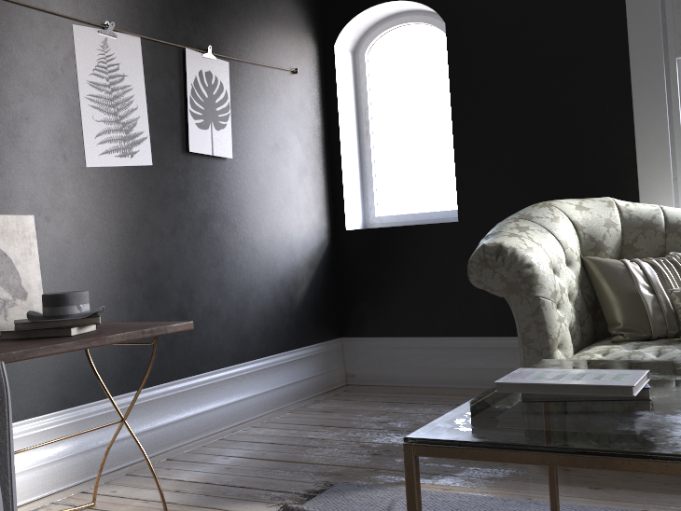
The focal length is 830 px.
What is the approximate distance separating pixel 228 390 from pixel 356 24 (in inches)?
110

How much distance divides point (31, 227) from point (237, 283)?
180 centimetres

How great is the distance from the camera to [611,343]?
12.5ft

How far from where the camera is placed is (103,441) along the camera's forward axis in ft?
12.3

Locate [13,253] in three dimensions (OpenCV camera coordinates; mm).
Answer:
(-1209, -8, 3008)

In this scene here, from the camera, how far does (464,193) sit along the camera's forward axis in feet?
17.8

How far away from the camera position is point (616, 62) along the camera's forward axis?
4952mm

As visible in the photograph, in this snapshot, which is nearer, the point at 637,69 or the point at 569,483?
the point at 569,483

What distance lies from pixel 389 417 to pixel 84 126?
2.26 m

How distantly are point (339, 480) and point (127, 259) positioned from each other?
1.48 m

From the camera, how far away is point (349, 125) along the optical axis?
5961mm

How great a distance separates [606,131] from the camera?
4992 mm

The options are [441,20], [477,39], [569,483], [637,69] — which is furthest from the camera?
[441,20]

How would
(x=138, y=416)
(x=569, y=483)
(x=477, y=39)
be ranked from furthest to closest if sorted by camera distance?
(x=477, y=39) > (x=138, y=416) > (x=569, y=483)

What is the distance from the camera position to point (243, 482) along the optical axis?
136 inches

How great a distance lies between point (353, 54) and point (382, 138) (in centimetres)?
66

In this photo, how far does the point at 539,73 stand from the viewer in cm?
516

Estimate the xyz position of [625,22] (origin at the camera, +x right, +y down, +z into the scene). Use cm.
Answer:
(167, -137, 492)

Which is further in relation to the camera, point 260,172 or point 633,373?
point 260,172

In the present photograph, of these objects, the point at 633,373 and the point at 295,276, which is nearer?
the point at 633,373

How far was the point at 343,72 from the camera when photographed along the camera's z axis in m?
5.93

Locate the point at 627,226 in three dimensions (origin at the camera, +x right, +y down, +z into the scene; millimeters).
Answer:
(1443, -149, 4235)

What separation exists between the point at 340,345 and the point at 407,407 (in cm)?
103
